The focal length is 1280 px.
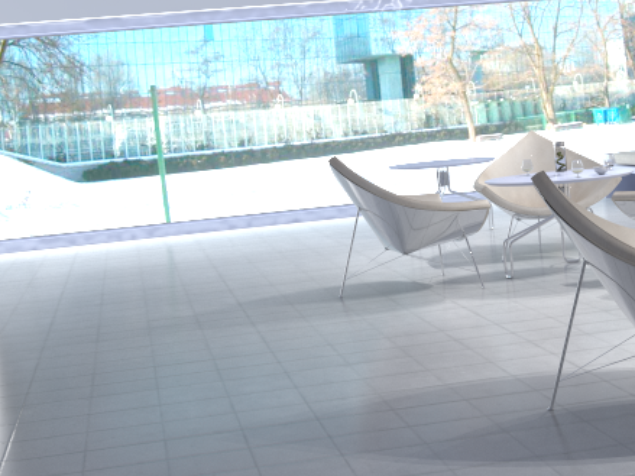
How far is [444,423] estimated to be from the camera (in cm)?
406

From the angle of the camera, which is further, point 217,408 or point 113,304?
point 113,304

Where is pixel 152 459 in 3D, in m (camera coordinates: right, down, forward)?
(-0.50, 0.67, 3.98)

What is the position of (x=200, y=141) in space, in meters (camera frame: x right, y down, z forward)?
(-1.21, -1.01, 13.29)

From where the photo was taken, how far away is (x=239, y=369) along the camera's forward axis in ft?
17.2

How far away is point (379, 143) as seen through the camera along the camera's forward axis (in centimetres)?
1358

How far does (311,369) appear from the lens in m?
5.09

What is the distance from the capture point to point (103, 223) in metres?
13.2

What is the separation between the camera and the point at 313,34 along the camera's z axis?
13377 mm

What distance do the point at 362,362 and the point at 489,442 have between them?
1391mm

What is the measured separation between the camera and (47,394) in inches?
201

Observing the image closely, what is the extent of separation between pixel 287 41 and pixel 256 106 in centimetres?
75

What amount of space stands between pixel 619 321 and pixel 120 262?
5157mm

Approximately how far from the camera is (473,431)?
3.92 meters

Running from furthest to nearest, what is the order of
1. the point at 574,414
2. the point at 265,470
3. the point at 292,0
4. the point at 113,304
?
1. the point at 292,0
2. the point at 113,304
3. the point at 574,414
4. the point at 265,470

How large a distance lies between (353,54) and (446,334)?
27.1 feet

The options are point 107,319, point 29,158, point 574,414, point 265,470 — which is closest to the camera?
point 265,470

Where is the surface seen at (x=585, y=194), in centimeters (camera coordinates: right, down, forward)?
(169, -27, 803)

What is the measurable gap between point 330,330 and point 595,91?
28.7 feet

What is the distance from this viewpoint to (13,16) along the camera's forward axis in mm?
11187

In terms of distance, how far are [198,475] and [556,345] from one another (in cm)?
188

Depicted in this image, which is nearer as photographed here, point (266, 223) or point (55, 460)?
point (55, 460)
